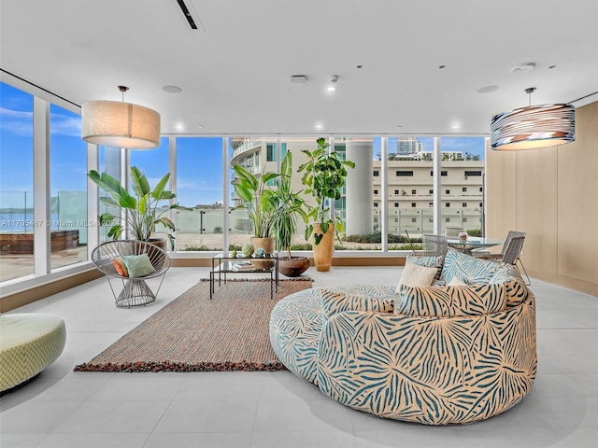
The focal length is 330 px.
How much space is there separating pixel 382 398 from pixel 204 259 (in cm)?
586

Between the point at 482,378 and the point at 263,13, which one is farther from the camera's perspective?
the point at 263,13

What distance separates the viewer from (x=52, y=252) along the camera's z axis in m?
5.07

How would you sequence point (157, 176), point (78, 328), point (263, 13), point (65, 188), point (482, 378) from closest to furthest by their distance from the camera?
1. point (482, 378)
2. point (263, 13)
3. point (78, 328)
4. point (65, 188)
5. point (157, 176)

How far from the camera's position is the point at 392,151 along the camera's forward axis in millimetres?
7285

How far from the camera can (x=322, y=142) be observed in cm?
653

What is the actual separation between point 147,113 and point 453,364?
3.96 meters

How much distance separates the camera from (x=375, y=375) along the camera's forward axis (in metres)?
1.81

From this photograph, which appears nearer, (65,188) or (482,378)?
(482,378)

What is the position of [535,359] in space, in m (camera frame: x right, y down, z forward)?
(1.51, 0.86, 2.09)

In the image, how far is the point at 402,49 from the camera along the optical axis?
3305mm

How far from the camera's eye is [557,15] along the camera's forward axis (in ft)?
8.88

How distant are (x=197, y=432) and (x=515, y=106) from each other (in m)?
5.86

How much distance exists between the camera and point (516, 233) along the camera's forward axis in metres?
5.12

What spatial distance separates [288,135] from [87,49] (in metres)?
4.03

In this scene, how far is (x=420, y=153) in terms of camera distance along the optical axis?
726cm

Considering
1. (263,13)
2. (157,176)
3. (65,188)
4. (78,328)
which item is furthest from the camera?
(157,176)

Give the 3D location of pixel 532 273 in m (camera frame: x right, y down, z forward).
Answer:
(4.12, 0.87, 5.82)

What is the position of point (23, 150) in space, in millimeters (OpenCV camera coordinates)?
(-3742, -998, 4477)

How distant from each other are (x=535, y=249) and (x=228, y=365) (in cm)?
563

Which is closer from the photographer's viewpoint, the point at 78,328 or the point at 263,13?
the point at 263,13

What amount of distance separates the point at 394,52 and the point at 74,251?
5.74m

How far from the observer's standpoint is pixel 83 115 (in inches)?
146
